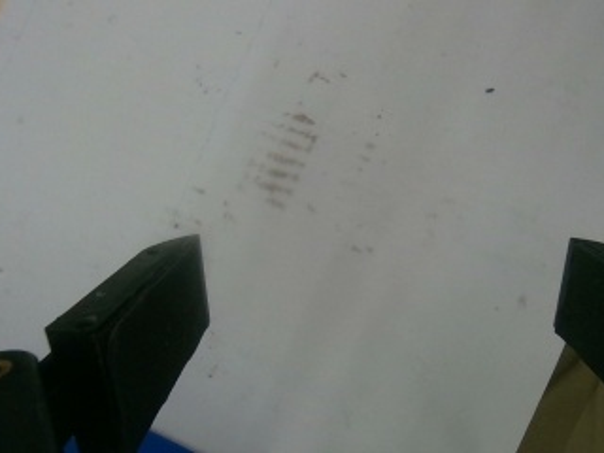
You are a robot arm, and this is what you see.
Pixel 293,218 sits 0.307 m from the camera.
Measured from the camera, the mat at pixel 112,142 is 0.333 m away.
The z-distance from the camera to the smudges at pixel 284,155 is 0.310 m.
